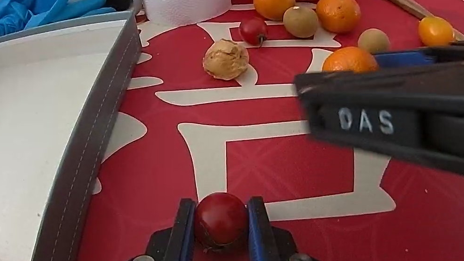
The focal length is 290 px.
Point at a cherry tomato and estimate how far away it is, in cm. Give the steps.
Location: (220, 219)
Edge pixels: (220, 250), (222, 192)
Size in pixels = √((222 − 220)² + (250 − 192)²) = 58 px
True size ≈ 2.4 cm
Distance from the camera = focal length × true size ÷ size in pixels = 290 × 2.4 ÷ 58 = 12.0 cm
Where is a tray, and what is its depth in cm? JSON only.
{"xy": [7, 97], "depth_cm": 19.9}
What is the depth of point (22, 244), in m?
0.12
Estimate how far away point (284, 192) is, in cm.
13.8
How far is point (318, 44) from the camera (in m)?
0.21
